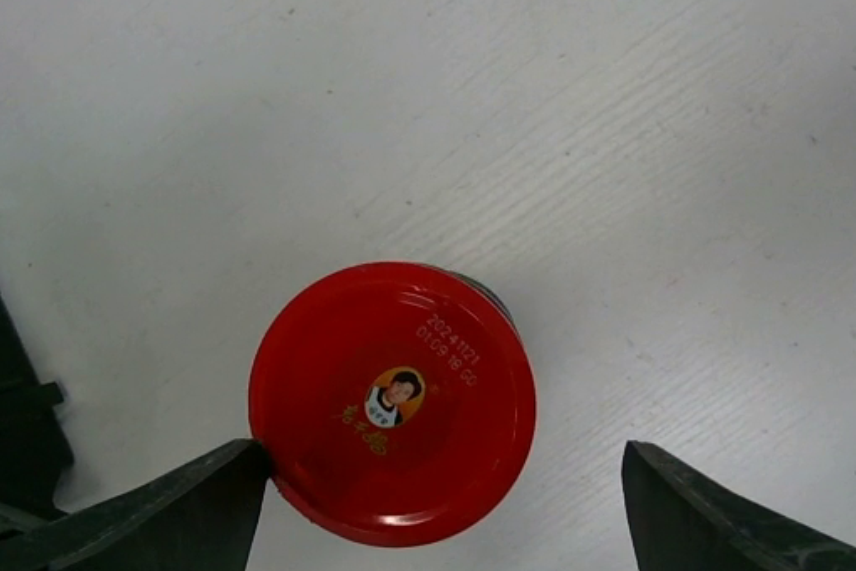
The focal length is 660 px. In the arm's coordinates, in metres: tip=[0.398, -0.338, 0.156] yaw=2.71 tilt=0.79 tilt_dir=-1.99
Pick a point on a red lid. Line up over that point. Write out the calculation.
Red lid: pixel (393, 390)
Spot straight below the gripper: (440, 454)
Gap right in the picture: about -0.010 m
Gap up in the picture: about 0.015 m
Picture right, in the arm's axes = (cos(yaw), sin(yaw)) = (cos(2.71), sin(2.71)) = (-0.908, 0.418)
Picture up, in the arm's axes = (-sin(yaw), cos(yaw)) = (-0.418, -0.908)
Move = gap right * picture right + gap up * picture up = -0.010 * (-0.908, 0.418) + 0.015 * (-0.418, -0.908) = (0.003, -0.018) m
Goal = tip + move = (0.398, -0.338) + (0.003, -0.018) = (0.401, -0.356) m
Length of the move = sqrt(0.003^2 + (-0.018)^2) = 0.018 m
Lined up before moving (within 0.02 m)? 0.018 < 0.02, so yes
